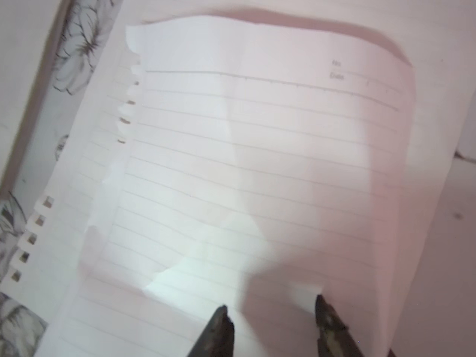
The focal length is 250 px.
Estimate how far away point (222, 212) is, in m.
0.112
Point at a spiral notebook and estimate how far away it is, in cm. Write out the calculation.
Location: (246, 184)
Opposite edges: (78, 112), (426, 230)
Size in the image = sqrt((426 - 78)^2 + (230 - 112)^2) = 367 px
Physical size: about 17.7 cm
Distance = focal length * physical size / size in the image = 250 * 17.7 / 367 = 12.1 cm
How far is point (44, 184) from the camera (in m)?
0.137
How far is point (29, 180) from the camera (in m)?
0.139
